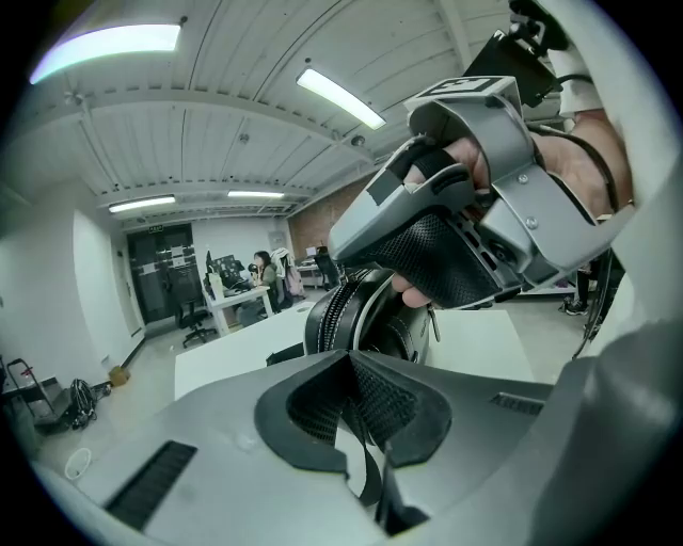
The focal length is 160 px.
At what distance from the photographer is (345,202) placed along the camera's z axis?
12.240 ft

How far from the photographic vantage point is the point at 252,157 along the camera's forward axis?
218.1 cm

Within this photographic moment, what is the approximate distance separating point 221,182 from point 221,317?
9.535 ft

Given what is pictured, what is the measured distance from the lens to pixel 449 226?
10.2 centimetres

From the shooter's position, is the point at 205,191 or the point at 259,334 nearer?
the point at 259,334

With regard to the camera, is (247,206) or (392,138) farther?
(247,206)

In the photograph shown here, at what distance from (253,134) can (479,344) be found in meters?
2.993

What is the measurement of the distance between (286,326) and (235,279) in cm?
131.4

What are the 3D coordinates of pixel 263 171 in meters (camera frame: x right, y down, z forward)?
(-1.653, -2.041, 2.703)

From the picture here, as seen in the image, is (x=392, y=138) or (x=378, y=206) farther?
(x=392, y=138)

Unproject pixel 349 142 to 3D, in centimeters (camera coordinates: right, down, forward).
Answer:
(6.5, -221.9, 229.2)

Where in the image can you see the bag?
[342,316]

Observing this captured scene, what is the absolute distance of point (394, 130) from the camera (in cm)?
214.3

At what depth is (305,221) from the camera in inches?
188.04

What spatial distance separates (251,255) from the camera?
425.4cm

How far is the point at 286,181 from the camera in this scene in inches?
135.16

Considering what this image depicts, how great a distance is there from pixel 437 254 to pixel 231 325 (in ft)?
8.966

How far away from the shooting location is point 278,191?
11.388ft
